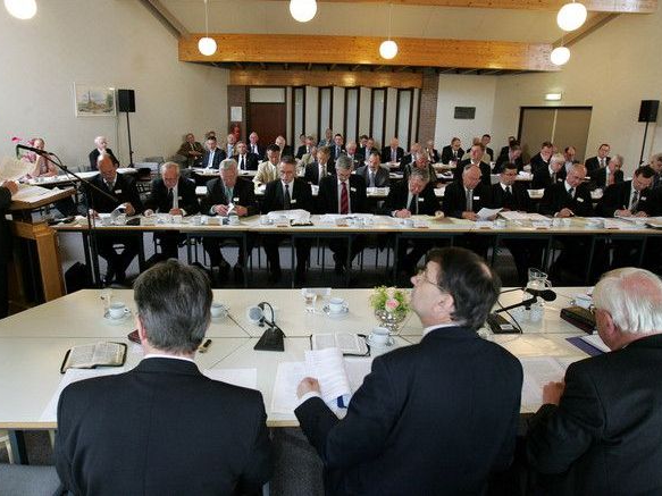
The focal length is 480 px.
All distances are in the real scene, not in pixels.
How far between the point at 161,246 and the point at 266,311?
3050mm

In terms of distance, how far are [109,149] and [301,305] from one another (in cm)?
775

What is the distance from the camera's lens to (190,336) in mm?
1251

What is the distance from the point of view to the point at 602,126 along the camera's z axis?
10483mm

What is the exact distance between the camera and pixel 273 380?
1.97 metres

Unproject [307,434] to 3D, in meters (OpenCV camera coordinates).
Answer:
(-0.08, 0.63, 1.64)

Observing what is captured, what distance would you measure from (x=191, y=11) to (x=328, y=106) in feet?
15.8

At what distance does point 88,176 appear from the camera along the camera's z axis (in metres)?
7.30

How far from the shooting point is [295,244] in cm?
535

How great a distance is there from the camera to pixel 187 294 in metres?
1.27

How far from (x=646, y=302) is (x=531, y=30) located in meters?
11.7

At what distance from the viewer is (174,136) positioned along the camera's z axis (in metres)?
11.4

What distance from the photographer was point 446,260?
4.91 feet

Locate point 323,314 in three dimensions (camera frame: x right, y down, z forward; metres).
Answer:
(-0.05, 0.37, 2.63)

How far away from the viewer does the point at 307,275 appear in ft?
18.3

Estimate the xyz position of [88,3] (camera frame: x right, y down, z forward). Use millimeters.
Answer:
(-4325, -4342, 8386)

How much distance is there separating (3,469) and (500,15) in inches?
470

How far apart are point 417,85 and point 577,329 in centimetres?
1252

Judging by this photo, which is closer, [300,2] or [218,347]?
[218,347]

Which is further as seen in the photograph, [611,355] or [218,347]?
[218,347]

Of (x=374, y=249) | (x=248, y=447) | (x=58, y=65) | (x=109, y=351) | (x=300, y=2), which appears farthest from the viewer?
(x=58, y=65)

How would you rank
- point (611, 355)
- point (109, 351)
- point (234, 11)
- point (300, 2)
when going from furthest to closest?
point (234, 11) > point (300, 2) > point (109, 351) > point (611, 355)

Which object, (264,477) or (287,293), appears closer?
(264,477)
